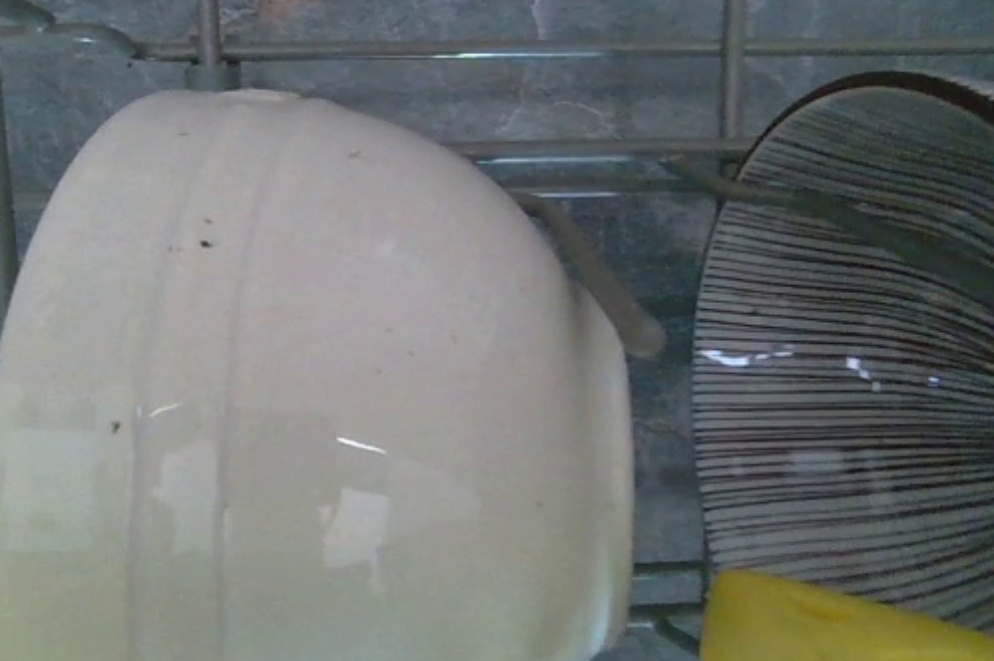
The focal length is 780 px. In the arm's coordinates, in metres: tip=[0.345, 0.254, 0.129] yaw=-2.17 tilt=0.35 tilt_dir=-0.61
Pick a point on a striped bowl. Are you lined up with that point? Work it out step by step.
Striped bowl: at (863, 385)
Spot straight below the gripper: (395, 610)
Gap right in the image ≈ 0.087 m
Gap up in the image ≈ 0.017 m
Image right, in the arm's axes = (cos(yaw), sin(yaw)) = (cos(-2.17), sin(-2.17)) = (-0.564, -0.826)
Image up, in the arm's axes = (-sin(yaw), cos(yaw)) = (0.826, -0.564)
Move = gap right · image right + gap up · image up = 0.087 · (-0.564, -0.826) + 0.017 · (0.826, -0.564) = (-0.035, -0.081) m
Goal = tip + move = (0.345, 0.254) + (-0.035, -0.081) = (0.310, 0.173) m
Distance to move = √((-0.035)² + (-0.081)²) = 0.088 m
Lined up (within 0.02 m)? 0.088 ≥ 0.02, so no
